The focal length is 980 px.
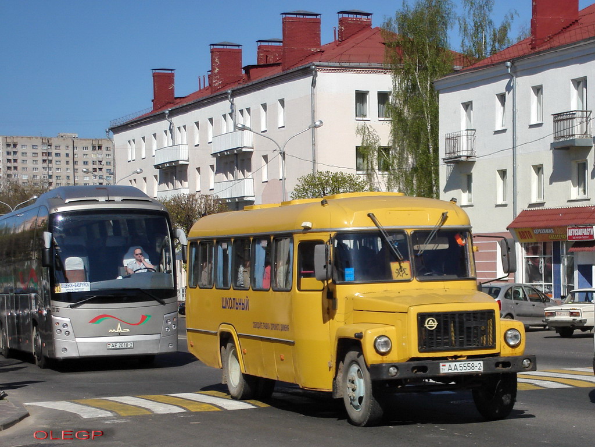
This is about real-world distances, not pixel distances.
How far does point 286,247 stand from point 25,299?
37.7ft

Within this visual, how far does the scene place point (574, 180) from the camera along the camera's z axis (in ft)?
124

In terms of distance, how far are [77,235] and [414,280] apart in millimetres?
10180

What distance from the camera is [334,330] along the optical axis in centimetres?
1119

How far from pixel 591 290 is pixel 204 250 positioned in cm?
1622

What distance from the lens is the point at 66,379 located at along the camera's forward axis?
18.5 meters

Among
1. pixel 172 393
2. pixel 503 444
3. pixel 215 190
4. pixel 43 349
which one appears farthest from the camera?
pixel 215 190

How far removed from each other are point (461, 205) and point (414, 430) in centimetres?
3527

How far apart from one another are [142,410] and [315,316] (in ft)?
10.0

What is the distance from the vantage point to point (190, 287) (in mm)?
15688

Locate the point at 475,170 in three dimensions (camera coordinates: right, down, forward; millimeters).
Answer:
(7873, -2358, 43625)

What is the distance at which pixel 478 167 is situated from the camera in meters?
43.4

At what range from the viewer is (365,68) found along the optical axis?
55531 mm

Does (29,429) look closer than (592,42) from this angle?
Yes

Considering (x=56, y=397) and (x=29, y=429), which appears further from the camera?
(x=56, y=397)

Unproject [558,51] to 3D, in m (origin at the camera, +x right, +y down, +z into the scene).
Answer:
(10.09, -6.63, 38.00)

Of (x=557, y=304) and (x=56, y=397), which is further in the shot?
(x=557, y=304)

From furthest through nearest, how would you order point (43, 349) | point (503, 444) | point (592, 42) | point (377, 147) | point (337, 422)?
point (377, 147) > point (592, 42) > point (43, 349) > point (337, 422) > point (503, 444)

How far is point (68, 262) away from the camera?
19.5 m

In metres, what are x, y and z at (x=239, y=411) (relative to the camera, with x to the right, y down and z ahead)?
(-0.75, 2.41, 12.65)

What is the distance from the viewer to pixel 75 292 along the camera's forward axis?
1947 cm

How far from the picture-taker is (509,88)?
4122 cm

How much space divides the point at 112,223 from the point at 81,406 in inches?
269
